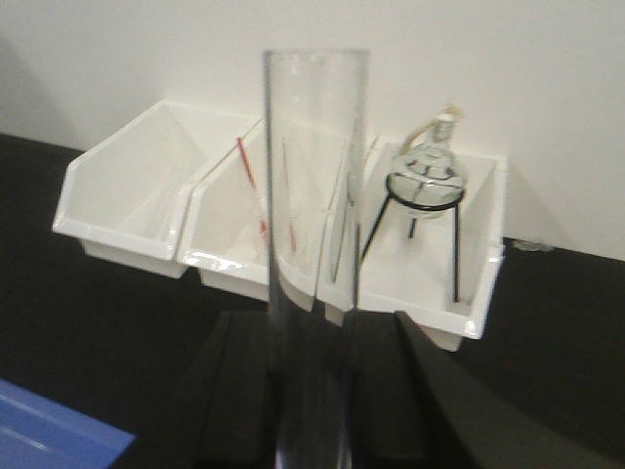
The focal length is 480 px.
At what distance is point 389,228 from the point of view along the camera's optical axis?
2.088 ft

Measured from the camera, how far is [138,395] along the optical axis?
17.40 inches

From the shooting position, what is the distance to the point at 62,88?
2.426 ft

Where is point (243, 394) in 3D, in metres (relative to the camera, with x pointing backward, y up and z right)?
(-0.082, -0.029, -0.012)

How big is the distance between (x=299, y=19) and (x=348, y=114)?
0.510 meters

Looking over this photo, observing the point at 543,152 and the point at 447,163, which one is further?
the point at 543,152

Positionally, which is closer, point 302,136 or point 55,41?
point 302,136

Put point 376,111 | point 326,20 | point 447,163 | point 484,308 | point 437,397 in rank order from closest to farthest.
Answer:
point 437,397 < point 484,308 < point 447,163 < point 326,20 < point 376,111

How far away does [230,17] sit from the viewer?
1.927 feet

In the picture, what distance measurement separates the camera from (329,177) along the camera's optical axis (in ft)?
0.330

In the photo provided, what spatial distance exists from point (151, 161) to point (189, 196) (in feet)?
0.588

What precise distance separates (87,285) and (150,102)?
0.286 m

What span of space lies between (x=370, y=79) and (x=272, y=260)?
0.520 metres

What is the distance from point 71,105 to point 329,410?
2.593ft

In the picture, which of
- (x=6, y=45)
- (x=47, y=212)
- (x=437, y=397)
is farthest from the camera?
(x=6, y=45)

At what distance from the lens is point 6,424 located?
1.341 ft

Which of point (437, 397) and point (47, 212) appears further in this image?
point (47, 212)

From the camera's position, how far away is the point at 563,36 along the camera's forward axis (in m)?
0.486

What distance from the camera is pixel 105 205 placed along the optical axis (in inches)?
23.44

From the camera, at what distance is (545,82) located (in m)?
0.516

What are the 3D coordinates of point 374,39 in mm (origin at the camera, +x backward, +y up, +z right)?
(-547, 203, 67)

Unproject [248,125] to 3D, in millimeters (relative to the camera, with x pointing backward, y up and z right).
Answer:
(-649, 126, -88)

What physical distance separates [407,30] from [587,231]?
0.325m
